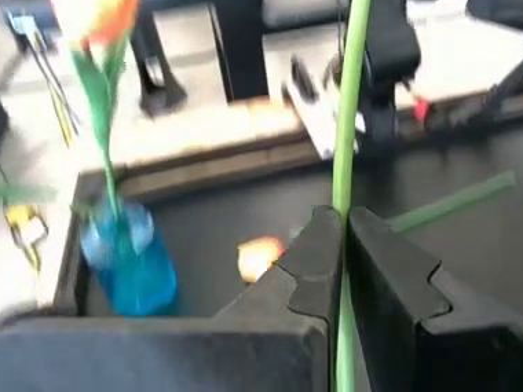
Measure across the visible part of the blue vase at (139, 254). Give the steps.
Real size ~ 5.9 cm
Edges: (97, 274), (163, 244)
Size in pixels = sqrt((163 - 97)**2 + (274 - 244)**2) = 72 px
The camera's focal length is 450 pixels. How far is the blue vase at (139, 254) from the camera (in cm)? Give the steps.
Distance from the camera = focal length * real size / size in pixels = 450 * 5.9 / 72 = 36.9 cm
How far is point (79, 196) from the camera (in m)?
0.52
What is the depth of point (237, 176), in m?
0.54
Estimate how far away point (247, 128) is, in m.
0.62
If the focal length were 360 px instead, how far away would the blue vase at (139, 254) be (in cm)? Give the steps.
Distance from the camera = focal length * real size / size in pixels = 360 * 5.9 / 72 = 29.5 cm
